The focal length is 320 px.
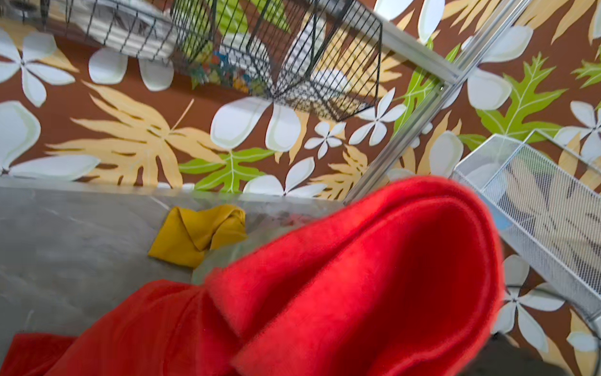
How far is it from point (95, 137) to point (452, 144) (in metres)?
0.691

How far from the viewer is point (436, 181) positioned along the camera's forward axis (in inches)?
2.81

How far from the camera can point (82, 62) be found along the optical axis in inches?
15.88

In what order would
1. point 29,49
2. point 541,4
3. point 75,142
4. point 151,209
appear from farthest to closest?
point 541,4
point 151,209
point 75,142
point 29,49

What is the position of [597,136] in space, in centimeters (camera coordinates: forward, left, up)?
(52.8, -48.2, 7.9)

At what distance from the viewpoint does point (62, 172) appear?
0.496 m

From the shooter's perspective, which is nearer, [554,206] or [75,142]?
[75,142]

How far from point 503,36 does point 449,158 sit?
24.7 cm

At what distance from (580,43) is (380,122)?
0.362m

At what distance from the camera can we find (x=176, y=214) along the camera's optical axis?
1.761 feet

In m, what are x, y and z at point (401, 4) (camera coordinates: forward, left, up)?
(0.535, -0.168, 0.286)

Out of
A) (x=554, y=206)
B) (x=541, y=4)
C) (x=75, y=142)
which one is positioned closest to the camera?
(x=75, y=142)

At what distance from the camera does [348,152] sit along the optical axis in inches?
30.27

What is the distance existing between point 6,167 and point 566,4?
94.3cm

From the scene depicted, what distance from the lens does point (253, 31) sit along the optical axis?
0.466 metres

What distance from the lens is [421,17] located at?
57.3 centimetres

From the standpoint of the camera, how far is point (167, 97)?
1.584 ft

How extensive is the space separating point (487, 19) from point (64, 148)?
2.589ft

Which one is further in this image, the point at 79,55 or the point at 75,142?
the point at 75,142

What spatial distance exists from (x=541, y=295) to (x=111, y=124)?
2.500 ft

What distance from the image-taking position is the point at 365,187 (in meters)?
0.870

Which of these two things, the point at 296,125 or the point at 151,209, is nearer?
the point at 151,209

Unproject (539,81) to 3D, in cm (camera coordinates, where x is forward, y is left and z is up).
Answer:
(59.9, -44.1, 18.5)
